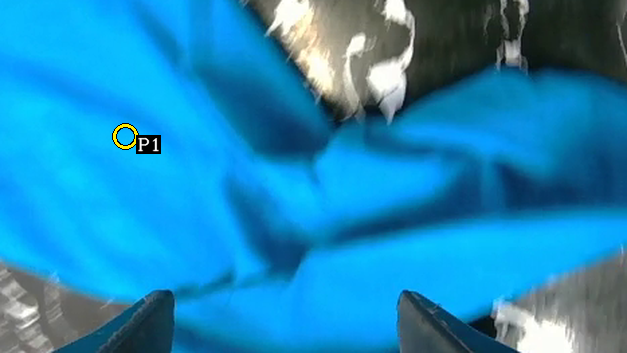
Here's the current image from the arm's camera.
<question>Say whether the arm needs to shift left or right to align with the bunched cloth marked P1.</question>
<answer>Left</answer>
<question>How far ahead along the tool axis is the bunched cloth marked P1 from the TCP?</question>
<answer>12.4 cm</answer>
